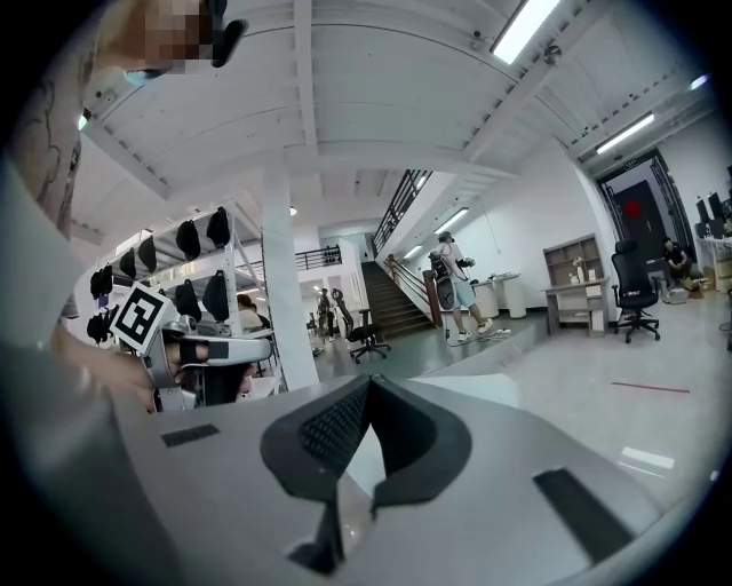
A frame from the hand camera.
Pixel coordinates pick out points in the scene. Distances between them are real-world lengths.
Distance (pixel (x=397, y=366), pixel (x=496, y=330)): 1.65 m
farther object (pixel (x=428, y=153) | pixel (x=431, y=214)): pixel (x=431, y=214)
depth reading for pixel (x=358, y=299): 3.56 m
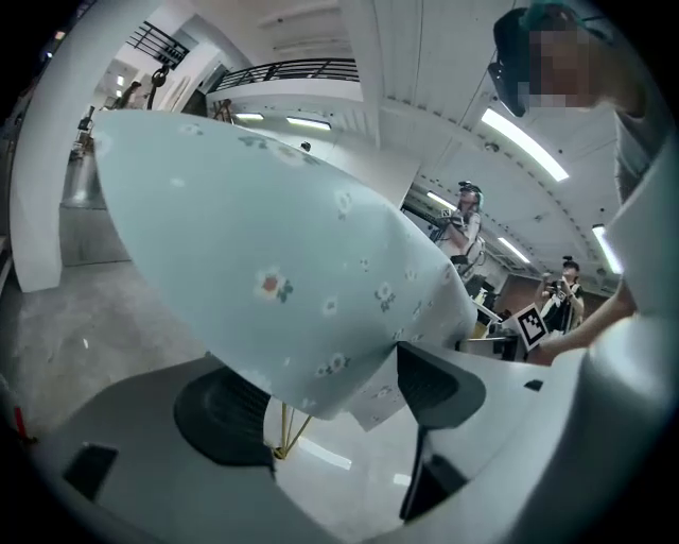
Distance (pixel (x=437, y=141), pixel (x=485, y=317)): 3.28 m
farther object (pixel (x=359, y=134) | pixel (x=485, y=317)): pixel (x=359, y=134)
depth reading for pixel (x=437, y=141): 2.12 m
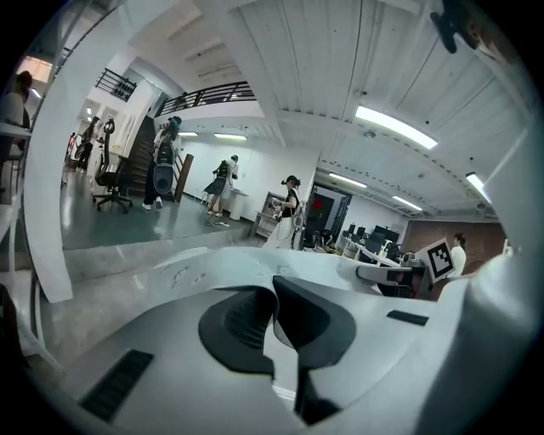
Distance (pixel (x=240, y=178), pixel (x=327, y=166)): 2.84 m
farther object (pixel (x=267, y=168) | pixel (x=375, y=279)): pixel (x=267, y=168)
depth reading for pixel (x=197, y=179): 4.26 m
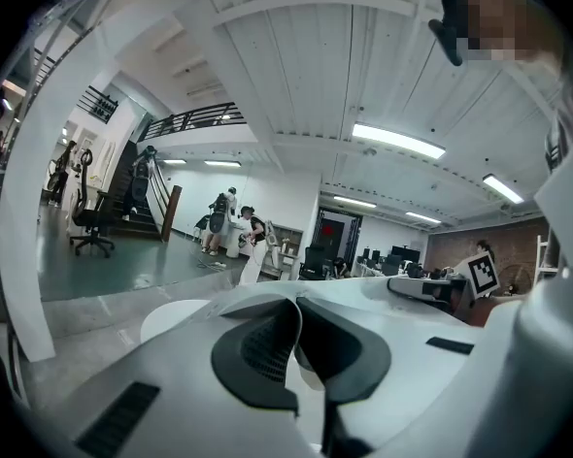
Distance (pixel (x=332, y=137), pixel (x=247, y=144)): 1.65 m
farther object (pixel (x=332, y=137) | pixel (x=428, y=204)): pixel (x=428, y=204)
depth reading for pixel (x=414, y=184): 2.69 m
